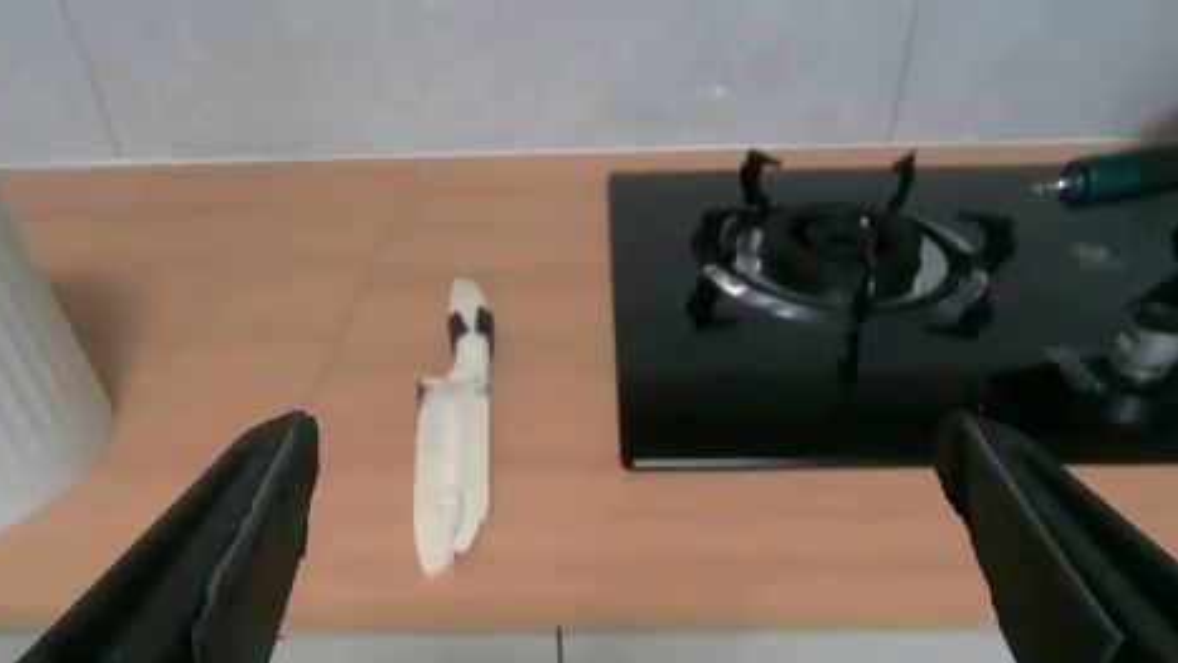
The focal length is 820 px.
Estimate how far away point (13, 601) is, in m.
0.400
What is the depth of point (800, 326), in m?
0.526
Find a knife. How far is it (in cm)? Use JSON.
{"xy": [455, 394], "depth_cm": 46.7}
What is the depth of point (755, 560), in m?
0.397
